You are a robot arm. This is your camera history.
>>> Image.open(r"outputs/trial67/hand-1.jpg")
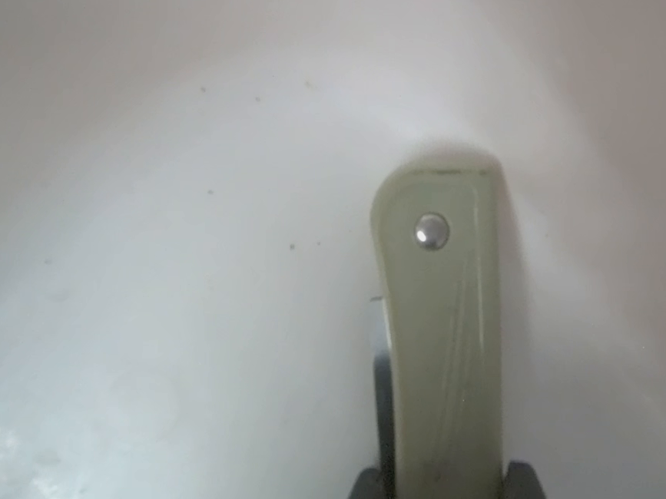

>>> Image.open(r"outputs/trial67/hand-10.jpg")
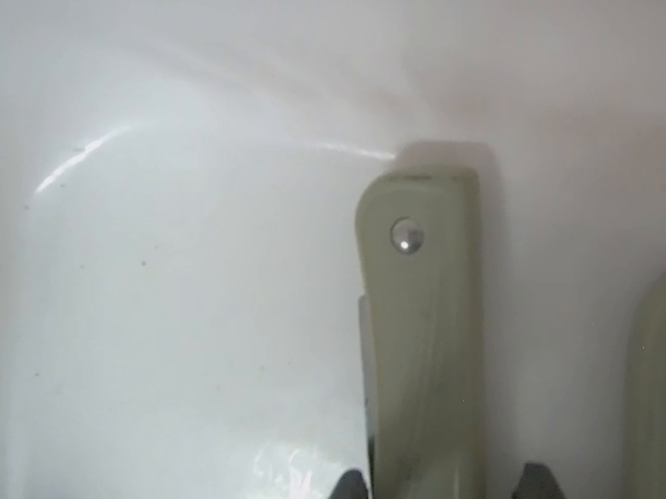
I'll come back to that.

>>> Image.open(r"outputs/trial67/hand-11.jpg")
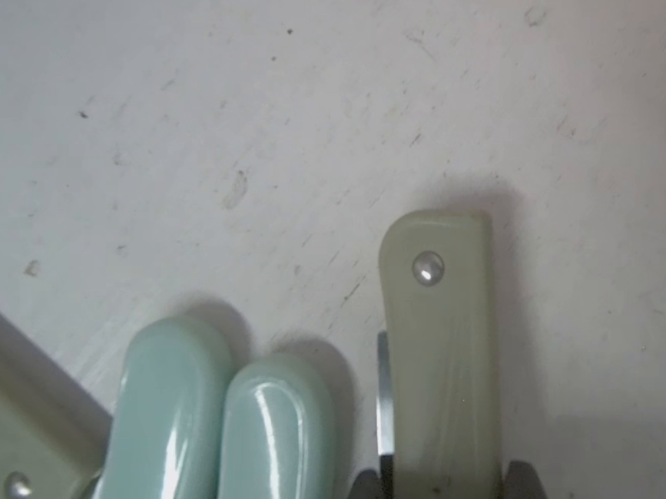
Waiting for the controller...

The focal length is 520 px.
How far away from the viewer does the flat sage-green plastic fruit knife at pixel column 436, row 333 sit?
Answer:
The camera is 92 millimeters from the flat sage-green plastic fruit knife at pixel column 436, row 333.
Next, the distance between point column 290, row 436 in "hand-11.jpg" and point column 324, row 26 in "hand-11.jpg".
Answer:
Close to 85 millimeters.
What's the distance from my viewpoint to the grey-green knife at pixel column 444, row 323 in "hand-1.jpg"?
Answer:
The depth is 89 millimeters.
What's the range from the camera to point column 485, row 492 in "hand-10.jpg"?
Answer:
It's about 93 millimeters away.
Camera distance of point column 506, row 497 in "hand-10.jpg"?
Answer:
Point column 506, row 497 in "hand-10.jpg" sits about 93 millimeters away.
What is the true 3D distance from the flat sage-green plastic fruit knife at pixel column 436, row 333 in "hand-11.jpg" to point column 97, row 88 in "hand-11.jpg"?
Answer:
approx 97 millimeters
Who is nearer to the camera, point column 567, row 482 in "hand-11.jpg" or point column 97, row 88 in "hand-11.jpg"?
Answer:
Point column 567, row 482 in "hand-11.jpg", by the look of it.
